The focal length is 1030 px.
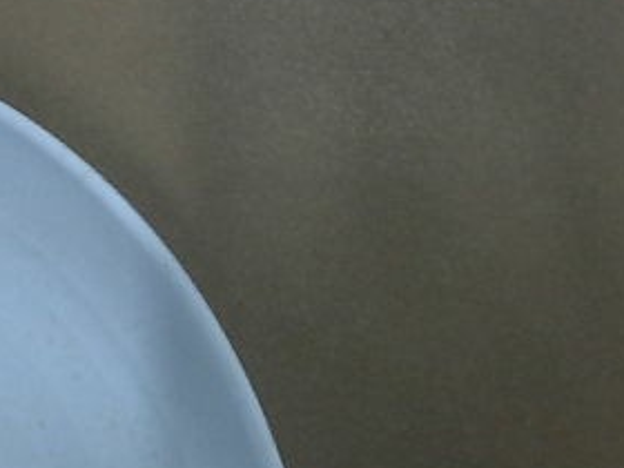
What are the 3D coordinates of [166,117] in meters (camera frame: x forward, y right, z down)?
(0.201, -0.029, -0.023)

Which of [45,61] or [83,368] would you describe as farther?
[45,61]

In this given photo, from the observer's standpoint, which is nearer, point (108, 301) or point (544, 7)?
point (108, 301)

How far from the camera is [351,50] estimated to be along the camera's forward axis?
0.203m

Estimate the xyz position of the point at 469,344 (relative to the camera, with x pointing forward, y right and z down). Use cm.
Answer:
(18.9, 2.8, 2.0)

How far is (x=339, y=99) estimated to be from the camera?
20.0 centimetres

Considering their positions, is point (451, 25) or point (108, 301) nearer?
point (108, 301)

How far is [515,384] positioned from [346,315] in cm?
3.2

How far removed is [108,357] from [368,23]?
83 millimetres

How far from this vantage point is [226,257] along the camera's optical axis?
0.194 m

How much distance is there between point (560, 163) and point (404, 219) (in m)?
0.031

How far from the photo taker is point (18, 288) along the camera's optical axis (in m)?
0.183

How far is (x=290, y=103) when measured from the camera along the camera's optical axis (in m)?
0.200

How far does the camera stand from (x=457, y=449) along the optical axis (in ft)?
0.608

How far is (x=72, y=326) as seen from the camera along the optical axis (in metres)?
0.181

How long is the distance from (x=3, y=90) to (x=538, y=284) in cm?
11.0

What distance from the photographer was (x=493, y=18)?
20.3 centimetres

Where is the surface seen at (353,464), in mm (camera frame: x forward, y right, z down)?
(185, 7, 40)

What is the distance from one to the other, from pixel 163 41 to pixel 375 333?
7.1 centimetres

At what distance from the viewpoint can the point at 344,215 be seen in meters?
0.195
